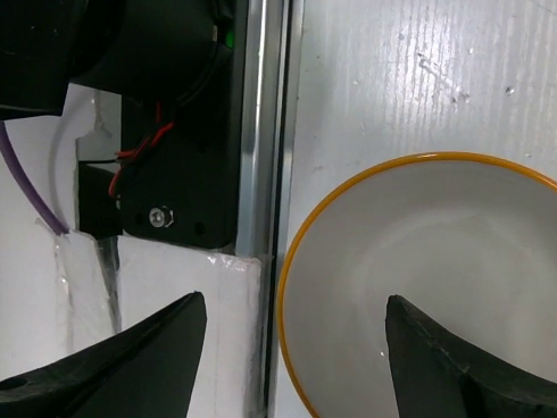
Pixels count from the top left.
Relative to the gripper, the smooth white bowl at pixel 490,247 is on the right.
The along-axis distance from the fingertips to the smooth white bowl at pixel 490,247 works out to 3 cm.
